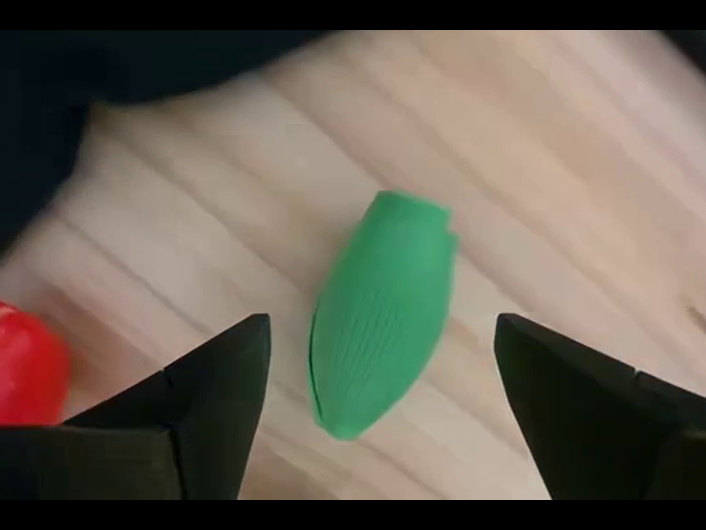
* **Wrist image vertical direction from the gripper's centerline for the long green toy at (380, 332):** down
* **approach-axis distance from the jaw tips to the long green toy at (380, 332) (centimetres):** 3.0
